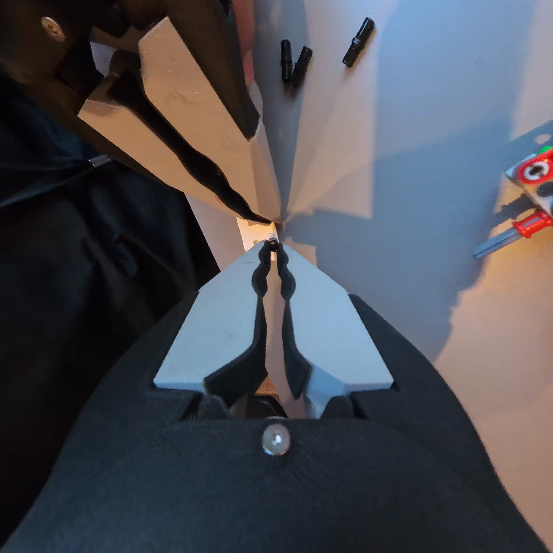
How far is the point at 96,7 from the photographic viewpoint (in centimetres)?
6.4

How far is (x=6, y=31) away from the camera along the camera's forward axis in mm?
72

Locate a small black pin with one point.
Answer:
(272, 245)

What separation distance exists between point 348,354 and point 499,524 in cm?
3.9

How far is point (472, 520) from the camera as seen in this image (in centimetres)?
4.2

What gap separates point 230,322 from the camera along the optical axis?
83 mm

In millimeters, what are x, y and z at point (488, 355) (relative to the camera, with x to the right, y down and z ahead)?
(103, 38, 121)

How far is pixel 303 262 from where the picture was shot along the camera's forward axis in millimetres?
115

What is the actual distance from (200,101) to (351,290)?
119 mm

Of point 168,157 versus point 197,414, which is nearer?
point 197,414

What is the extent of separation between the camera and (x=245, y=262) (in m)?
0.113

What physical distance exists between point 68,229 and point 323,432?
0.780 feet

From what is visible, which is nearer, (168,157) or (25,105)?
(168,157)

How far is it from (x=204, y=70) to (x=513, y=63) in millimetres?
107

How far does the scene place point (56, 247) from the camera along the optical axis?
19.0 centimetres

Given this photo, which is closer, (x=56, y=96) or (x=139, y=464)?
(x=139, y=464)

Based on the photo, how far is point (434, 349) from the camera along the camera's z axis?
0.440 feet

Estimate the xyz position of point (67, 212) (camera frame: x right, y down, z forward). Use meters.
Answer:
(-0.168, -0.052, 0.195)
